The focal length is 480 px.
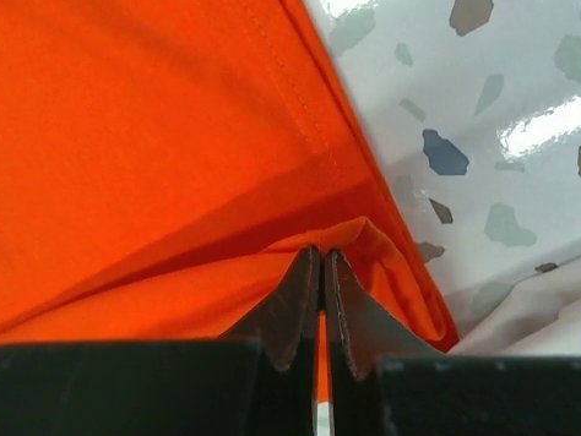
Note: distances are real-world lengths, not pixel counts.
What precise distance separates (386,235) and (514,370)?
0.521 feet

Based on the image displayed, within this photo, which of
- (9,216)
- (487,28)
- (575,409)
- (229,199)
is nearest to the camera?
(575,409)

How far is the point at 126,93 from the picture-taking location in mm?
199

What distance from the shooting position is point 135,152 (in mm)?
210

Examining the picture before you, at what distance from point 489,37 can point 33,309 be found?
262 millimetres

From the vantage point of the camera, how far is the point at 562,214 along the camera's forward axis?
0.170 m

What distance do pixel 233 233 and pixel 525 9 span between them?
0.465 feet

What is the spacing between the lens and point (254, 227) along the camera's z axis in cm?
21.0

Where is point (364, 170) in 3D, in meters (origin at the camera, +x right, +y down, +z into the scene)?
(0.029, -0.018, 0.183)

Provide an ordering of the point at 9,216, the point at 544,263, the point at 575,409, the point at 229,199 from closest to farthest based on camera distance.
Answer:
the point at 575,409 → the point at 544,263 → the point at 229,199 → the point at 9,216

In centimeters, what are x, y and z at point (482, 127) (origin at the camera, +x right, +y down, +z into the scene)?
(6.8, -3.2, 16.5)

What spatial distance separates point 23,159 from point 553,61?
0.737 ft

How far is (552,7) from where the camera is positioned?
0.143 m

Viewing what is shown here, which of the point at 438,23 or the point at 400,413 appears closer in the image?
the point at 400,413

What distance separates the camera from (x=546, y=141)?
0.161 m

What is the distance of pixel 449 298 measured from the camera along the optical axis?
0.651 ft

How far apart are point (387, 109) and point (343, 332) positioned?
0.363 ft

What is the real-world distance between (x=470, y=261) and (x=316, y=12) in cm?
11.1

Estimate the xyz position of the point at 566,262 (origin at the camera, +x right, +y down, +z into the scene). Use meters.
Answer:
(0.106, 0.017, 0.177)

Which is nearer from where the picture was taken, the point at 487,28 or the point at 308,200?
the point at 487,28

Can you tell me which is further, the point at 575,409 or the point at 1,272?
the point at 1,272

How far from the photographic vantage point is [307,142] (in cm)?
18.6

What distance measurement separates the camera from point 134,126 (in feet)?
0.672
